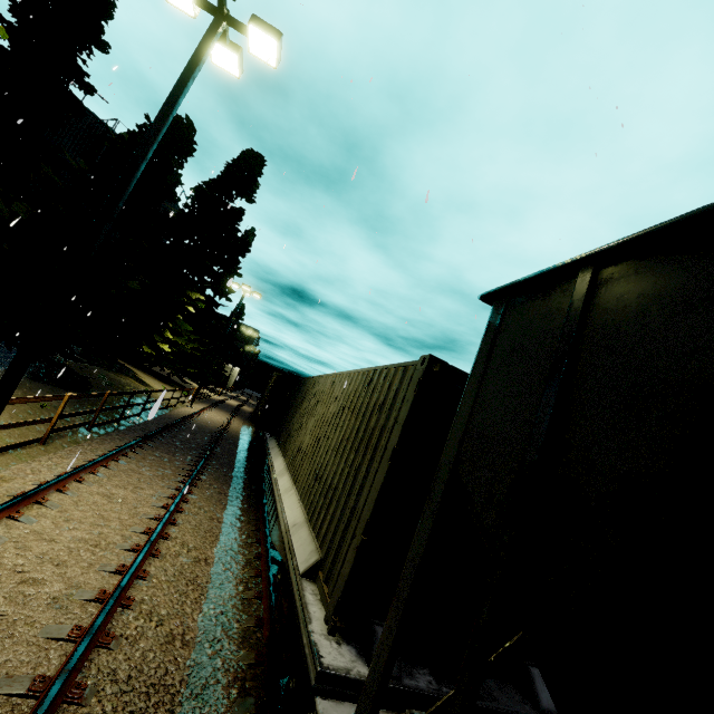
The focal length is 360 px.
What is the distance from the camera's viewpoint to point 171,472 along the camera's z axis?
1034 cm

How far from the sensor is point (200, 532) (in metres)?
7.45

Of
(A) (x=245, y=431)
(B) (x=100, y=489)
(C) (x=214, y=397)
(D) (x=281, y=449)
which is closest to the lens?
(B) (x=100, y=489)

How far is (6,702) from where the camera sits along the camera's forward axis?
2.99 metres

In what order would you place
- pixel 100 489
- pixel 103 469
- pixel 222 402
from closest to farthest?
pixel 100 489 < pixel 103 469 < pixel 222 402

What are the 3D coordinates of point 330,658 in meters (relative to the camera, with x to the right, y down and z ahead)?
(-0.20, 2.36, 2.79)

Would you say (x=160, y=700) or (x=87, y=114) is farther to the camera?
(x=87, y=114)

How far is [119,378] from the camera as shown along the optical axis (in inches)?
796

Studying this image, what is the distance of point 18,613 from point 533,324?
19.1ft

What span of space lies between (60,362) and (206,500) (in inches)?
489

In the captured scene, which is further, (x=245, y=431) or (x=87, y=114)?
(x=245, y=431)

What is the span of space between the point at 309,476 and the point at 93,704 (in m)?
3.53

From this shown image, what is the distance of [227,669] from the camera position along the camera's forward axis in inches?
168

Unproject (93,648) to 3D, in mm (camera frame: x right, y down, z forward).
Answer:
(-2764, 3056, 3740)

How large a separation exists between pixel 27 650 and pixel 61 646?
282 millimetres

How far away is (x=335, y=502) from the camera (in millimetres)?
4422

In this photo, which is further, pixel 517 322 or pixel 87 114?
pixel 87 114

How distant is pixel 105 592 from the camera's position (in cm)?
453

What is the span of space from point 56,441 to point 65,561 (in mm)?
5989

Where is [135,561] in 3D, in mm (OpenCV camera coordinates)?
(-3206, 2964, 5168)

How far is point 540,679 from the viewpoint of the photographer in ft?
11.1

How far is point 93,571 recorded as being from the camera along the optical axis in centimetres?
496

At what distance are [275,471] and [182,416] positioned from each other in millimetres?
14282
